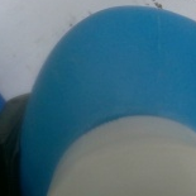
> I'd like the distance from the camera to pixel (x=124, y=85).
7.4 cm
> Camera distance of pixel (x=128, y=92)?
7.3 cm
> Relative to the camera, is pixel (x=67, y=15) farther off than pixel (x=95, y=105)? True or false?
true
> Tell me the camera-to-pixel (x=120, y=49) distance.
7.8 cm
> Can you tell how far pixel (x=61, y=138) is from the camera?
7.4 cm
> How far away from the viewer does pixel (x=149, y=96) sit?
7.3 cm
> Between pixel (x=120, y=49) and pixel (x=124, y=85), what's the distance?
1.1 cm
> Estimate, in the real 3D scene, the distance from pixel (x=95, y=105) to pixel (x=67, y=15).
33.7 cm
